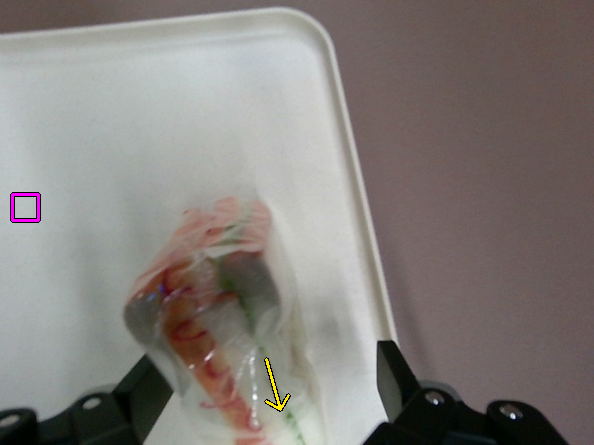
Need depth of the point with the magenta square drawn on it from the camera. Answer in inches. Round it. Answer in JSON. {"estimate_in": 8}
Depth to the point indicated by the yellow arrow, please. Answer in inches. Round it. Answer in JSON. {"estimate_in": 6}
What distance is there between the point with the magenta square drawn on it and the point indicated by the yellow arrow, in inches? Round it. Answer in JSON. {"estimate_in": 7}
